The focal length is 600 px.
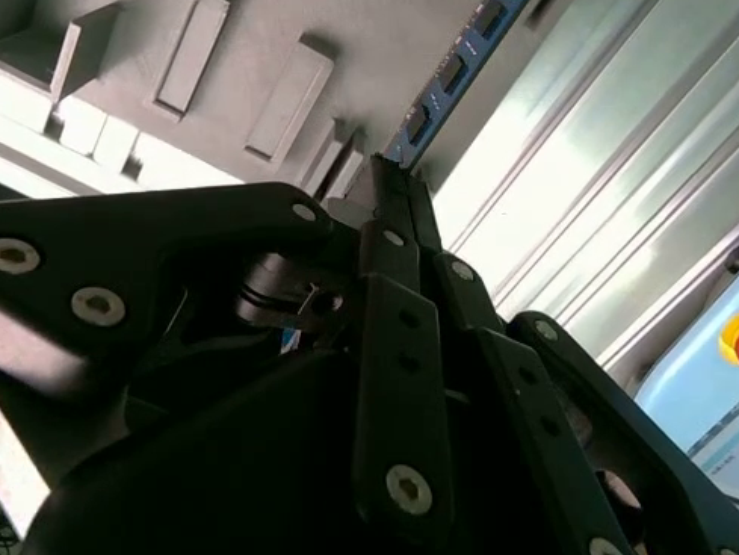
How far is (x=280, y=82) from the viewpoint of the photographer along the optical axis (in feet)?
0.820

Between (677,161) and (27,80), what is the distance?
11.20 inches

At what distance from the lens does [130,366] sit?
0.233ft

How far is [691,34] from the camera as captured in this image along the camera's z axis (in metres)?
0.252

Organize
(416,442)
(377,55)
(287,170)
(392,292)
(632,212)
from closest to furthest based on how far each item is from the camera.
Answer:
(416,442), (392,292), (377,55), (287,170), (632,212)

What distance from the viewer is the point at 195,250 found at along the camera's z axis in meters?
0.090

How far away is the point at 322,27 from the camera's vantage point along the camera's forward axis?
0.244 meters

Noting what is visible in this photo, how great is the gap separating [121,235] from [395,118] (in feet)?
0.658

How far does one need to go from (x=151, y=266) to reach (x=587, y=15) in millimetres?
233

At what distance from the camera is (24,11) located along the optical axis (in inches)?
9.14

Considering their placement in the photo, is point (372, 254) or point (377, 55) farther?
point (377, 55)

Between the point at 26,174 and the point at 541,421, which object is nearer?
the point at 541,421

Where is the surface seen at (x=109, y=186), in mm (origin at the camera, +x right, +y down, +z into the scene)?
(-130, -45, 293)

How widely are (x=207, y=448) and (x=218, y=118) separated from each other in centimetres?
22.4

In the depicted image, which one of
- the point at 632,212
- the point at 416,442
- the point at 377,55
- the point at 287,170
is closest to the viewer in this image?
the point at 416,442

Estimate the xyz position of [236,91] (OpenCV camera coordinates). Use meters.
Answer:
(-0.059, -0.082, 0.258)

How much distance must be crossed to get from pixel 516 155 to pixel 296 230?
200mm

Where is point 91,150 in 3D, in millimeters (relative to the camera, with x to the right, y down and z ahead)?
(-135, -61, 281)

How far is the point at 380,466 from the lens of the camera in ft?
0.223

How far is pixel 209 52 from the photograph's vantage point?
0.240 m

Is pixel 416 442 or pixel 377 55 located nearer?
pixel 416 442

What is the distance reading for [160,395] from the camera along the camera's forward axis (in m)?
0.086
